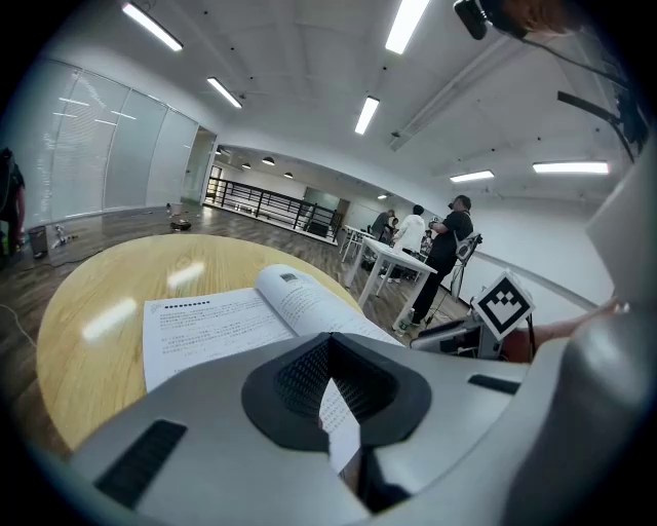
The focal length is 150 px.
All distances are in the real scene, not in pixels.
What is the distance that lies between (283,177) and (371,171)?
2917mm

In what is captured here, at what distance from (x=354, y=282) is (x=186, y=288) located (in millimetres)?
2470

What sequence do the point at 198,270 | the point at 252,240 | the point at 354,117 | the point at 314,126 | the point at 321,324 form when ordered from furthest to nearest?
the point at 314,126, the point at 354,117, the point at 252,240, the point at 198,270, the point at 321,324

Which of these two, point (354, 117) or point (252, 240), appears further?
point (354, 117)

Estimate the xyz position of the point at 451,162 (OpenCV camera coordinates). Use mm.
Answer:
(3356, -2684, 3207)

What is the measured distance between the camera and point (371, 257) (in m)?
3.747

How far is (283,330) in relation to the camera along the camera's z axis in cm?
19.6

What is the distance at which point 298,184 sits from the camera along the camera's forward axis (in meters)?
4.997

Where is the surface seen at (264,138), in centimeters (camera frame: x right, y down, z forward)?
(-193.1, -363.2, 372.4)

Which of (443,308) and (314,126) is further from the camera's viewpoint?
(314,126)

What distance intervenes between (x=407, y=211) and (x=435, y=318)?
4.401m

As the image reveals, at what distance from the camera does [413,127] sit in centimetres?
262.3

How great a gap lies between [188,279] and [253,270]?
0.144 meters

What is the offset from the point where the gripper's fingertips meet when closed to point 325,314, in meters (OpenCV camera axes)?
(-0.013, 0.021, 0.093)

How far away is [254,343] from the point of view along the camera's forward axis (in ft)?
0.507

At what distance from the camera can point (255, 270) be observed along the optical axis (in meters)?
0.348

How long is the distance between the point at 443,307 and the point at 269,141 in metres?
6.267

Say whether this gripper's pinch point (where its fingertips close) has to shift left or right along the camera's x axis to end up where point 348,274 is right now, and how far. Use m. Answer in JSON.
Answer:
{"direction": "right", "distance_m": 0.332}

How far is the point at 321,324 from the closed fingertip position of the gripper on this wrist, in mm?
90

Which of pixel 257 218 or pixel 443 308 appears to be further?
pixel 257 218

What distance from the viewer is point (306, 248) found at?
3.427m

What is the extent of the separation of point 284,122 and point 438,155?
4.437 m

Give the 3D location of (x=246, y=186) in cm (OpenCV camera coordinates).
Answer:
(-261.4, -234.0, 432.8)

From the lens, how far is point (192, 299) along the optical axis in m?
0.172

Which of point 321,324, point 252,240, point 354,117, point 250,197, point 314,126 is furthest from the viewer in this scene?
point 250,197

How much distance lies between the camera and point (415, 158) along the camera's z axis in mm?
3927

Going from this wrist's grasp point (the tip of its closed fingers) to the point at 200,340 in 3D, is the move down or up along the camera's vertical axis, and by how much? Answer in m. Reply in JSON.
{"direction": "down", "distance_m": 0.032}
